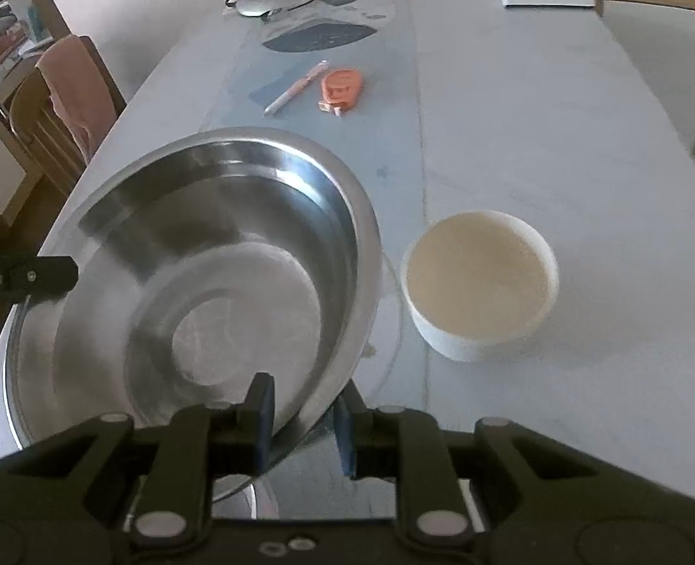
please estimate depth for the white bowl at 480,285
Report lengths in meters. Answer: about 0.357 metres
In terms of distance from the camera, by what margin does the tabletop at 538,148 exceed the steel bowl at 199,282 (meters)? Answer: about 0.250 metres
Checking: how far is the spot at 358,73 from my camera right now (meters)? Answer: about 0.572 metres
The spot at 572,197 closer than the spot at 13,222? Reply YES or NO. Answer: YES
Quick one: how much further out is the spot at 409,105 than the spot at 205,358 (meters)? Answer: about 0.345 metres
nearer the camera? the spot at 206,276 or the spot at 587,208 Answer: the spot at 206,276
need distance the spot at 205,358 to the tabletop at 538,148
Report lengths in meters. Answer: about 0.411 metres
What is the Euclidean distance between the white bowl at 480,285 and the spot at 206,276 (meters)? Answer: about 0.223 metres
